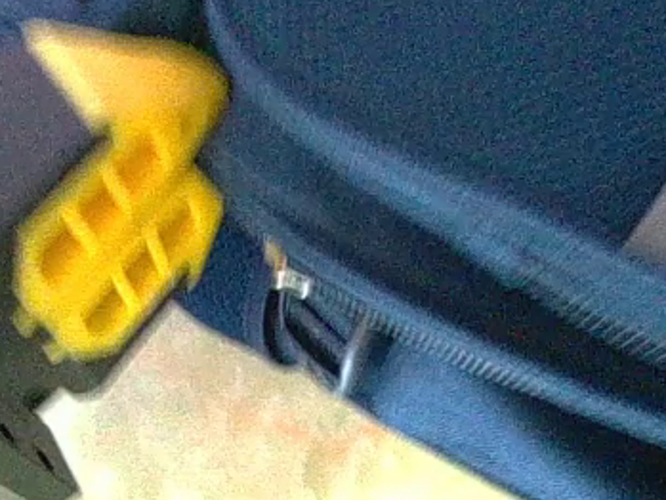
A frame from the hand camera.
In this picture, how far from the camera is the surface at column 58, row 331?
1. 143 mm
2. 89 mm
1. 143 mm
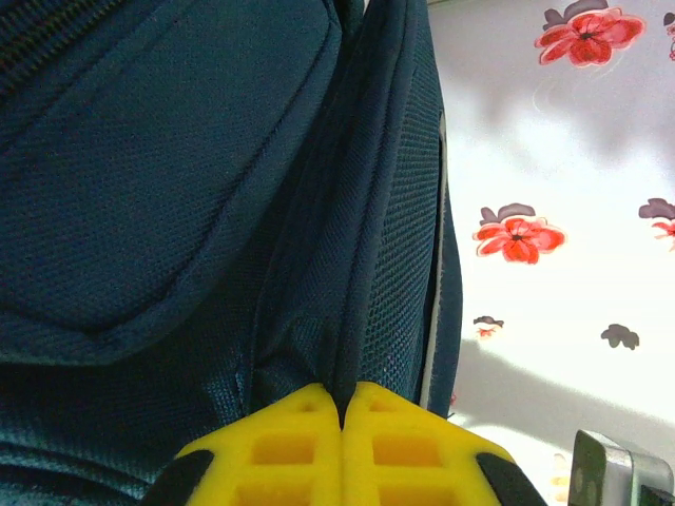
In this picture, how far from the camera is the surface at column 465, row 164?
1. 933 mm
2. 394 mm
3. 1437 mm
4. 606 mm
4. 606 mm
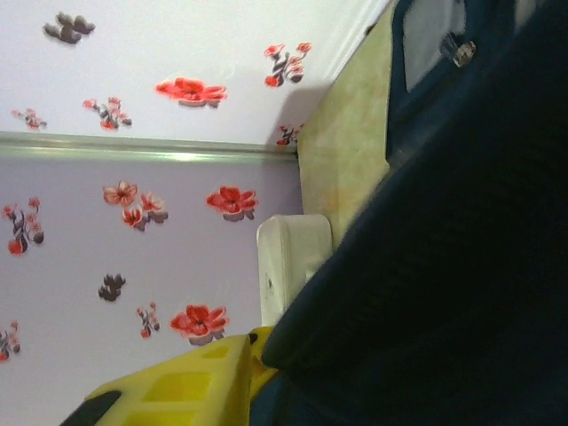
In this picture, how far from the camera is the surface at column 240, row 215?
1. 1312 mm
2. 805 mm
2. 805 mm
